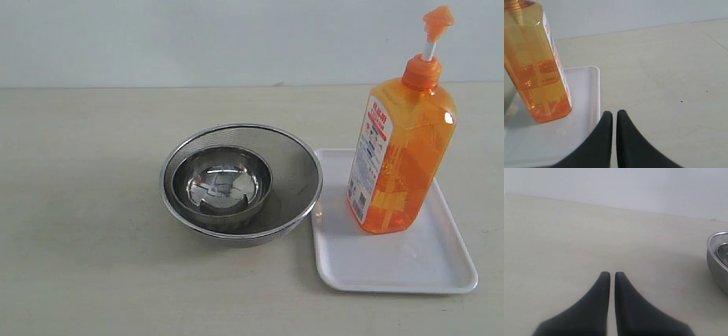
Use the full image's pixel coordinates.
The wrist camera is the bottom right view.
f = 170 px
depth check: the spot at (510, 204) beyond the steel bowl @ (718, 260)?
yes

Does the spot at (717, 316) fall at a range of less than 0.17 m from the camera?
no

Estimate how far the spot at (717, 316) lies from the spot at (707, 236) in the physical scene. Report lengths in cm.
It's about 29.5 cm.

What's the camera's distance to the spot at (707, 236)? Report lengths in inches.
It's roughly 20.8 in from the lens.

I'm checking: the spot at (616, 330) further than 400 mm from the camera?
no

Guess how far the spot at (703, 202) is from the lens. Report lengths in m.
Approximately 0.596 m.

